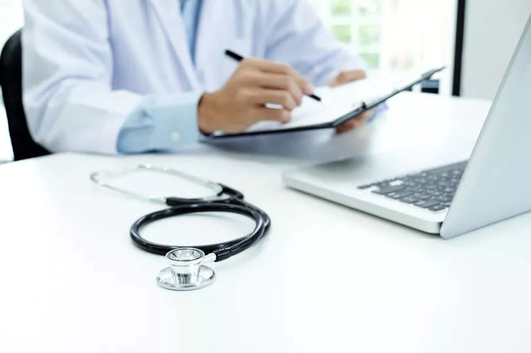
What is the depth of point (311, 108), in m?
0.753
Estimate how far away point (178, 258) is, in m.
0.414
